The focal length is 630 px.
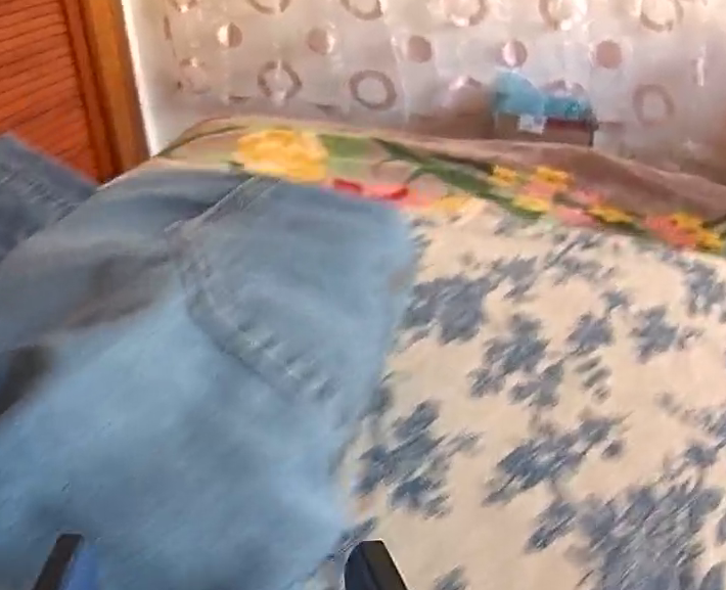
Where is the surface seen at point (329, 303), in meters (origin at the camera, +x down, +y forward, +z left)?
(0.003, 0.200, 0.011)

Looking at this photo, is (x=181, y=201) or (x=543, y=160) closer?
(x=181, y=201)

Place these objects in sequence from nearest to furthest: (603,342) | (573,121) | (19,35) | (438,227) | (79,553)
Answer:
(79,553) < (603,342) < (438,227) < (19,35) < (573,121)

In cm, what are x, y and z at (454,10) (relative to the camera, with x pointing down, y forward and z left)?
(-88.8, 182.7, -32.2)

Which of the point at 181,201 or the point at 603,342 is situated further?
the point at 603,342

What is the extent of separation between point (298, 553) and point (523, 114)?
6.045 feet

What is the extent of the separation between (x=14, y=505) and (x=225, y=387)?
6.2 cm

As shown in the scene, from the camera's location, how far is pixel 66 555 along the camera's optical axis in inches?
3.61

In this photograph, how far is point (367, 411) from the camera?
0.837ft

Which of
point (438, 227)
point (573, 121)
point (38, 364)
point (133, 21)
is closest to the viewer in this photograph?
point (38, 364)

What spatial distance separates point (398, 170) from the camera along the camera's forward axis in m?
1.231

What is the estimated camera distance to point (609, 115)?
184.2cm

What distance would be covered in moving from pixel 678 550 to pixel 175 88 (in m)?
2.305

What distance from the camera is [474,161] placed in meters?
1.263

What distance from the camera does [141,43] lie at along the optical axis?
6.925 ft

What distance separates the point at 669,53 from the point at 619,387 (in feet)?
6.013

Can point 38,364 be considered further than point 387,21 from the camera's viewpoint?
No

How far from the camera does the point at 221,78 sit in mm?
2124

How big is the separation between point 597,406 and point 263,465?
0.166 metres

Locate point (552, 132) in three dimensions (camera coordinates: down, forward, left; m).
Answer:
(-0.477, 1.741, -0.564)

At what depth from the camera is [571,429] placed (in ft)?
0.806

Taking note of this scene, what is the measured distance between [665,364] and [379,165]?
101.8 centimetres

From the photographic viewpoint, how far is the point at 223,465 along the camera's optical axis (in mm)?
146
